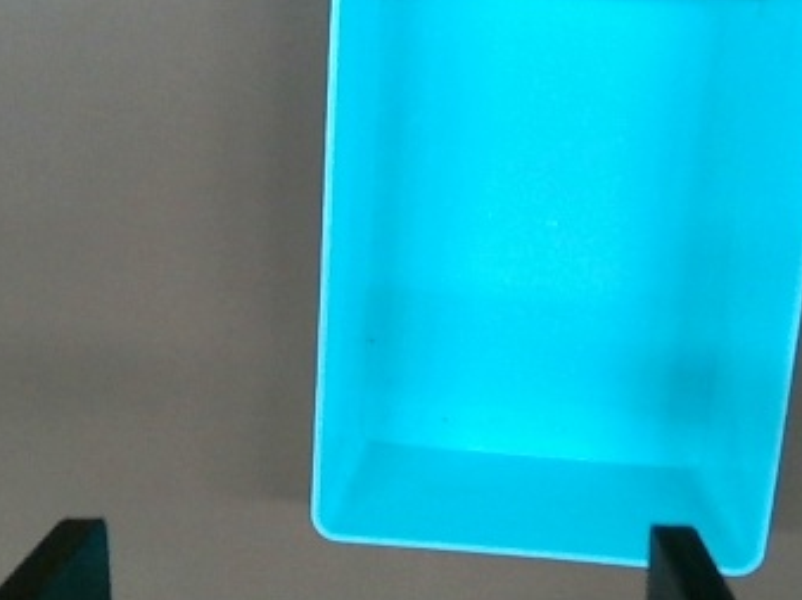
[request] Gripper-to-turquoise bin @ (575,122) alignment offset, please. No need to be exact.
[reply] right by 90 mm; up by 67 mm
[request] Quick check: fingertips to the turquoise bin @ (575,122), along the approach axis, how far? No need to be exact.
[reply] 386 mm
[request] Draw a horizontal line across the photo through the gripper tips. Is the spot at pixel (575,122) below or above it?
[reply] above
